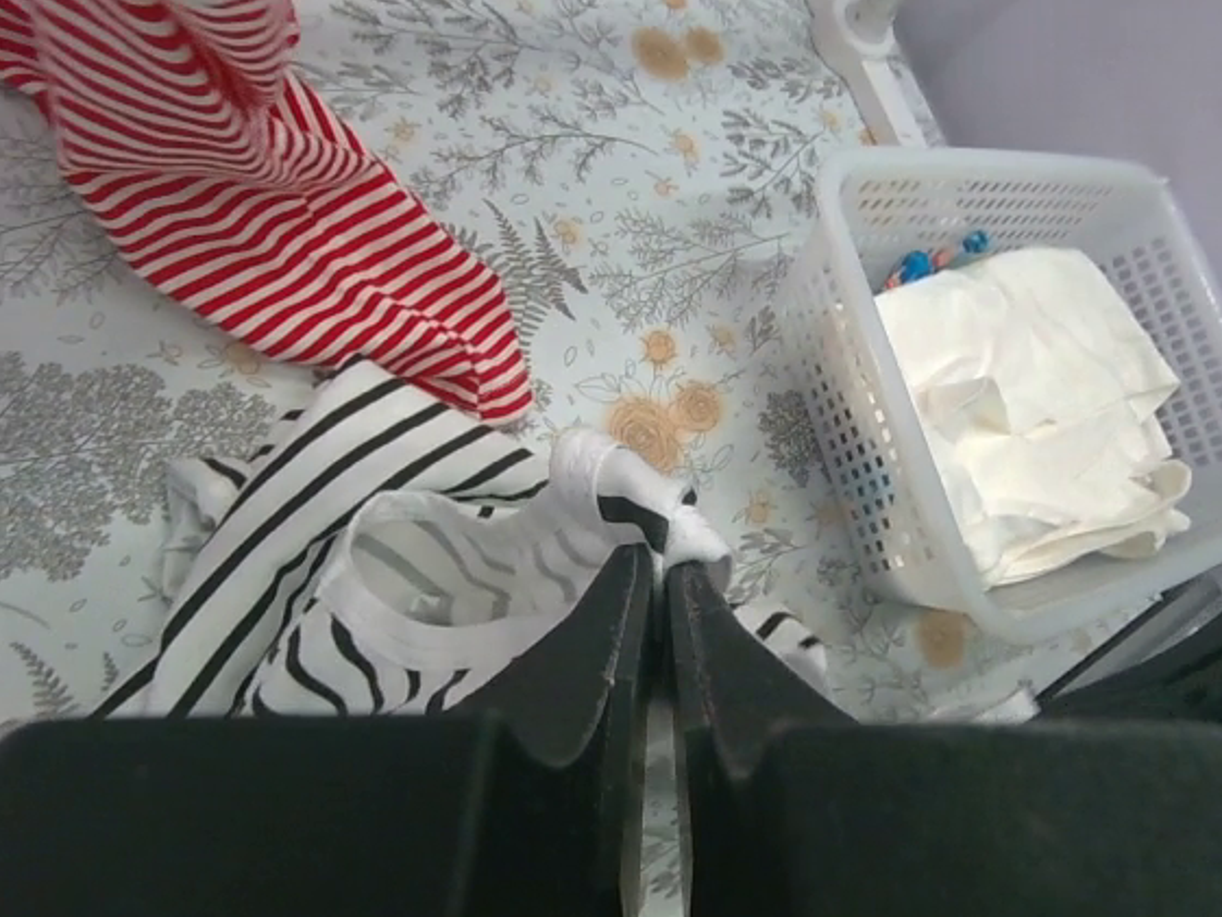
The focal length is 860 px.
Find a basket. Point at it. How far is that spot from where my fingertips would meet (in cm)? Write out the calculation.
Where the fingertips would meet: pixel (658, 573), depth ≈ 14.9 cm
Basket: pixel (889, 201), depth ≈ 48.1 cm
Forward = object depth - fingertip depth = 48.1 - 14.9 = 33.2 cm
Right of the fingertips ≈ 12.7 cm
Down from the fingertips ≈ -16.9 cm
Total distance = √(forward² + right² + down²) = √(33.2² + 12.7² + (-16.9)²) = 39.4 cm
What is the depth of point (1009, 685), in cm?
53.2
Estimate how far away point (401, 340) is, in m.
0.369
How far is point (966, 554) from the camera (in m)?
0.394
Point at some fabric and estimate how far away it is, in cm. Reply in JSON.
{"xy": [1035, 375], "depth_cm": 55.0}
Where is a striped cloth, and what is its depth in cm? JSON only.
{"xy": [284, 216], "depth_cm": 35.2}
